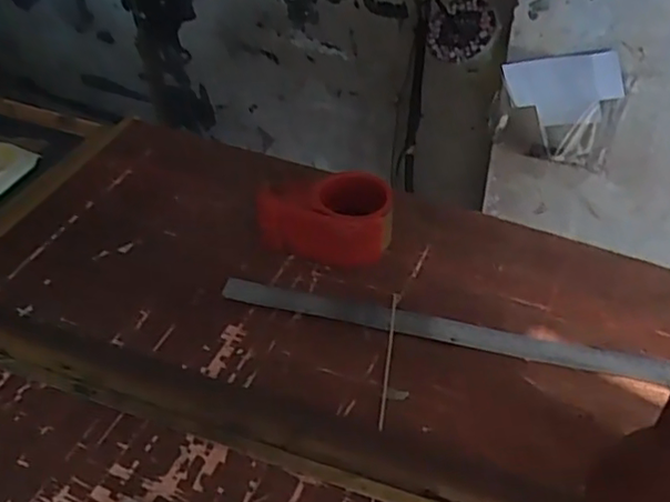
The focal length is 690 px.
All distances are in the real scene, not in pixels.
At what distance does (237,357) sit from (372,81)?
2.550ft

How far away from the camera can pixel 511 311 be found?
662 millimetres

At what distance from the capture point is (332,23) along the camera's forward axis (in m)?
1.237

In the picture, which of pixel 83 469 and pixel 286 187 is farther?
pixel 286 187

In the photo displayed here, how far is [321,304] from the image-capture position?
2.188 feet

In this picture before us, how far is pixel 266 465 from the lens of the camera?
0.551 meters

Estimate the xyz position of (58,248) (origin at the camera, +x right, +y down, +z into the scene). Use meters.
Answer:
(-0.305, -0.003, 0.758)

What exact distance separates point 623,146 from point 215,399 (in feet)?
1.955

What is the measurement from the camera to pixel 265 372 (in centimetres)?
61.4

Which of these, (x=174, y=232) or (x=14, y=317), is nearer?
(x=14, y=317)

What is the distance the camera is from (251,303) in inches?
26.16

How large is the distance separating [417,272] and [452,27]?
0.340 meters

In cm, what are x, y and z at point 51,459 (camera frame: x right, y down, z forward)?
(-23.3, 17.1, 56.6)

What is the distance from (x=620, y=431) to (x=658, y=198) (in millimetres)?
431

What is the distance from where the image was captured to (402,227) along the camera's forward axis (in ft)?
2.387

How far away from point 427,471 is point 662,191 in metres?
0.546

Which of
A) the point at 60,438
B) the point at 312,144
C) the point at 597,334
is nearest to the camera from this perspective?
the point at 60,438

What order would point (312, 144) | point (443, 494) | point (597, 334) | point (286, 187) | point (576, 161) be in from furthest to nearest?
point (312, 144) → point (576, 161) → point (286, 187) → point (597, 334) → point (443, 494)

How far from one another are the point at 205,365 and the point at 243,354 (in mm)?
35

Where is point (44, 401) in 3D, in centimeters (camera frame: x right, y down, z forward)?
(-25.6, 13.2, 60.7)

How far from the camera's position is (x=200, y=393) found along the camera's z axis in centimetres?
60.2

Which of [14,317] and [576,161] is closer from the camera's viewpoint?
[14,317]

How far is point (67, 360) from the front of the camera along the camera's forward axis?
2.069ft
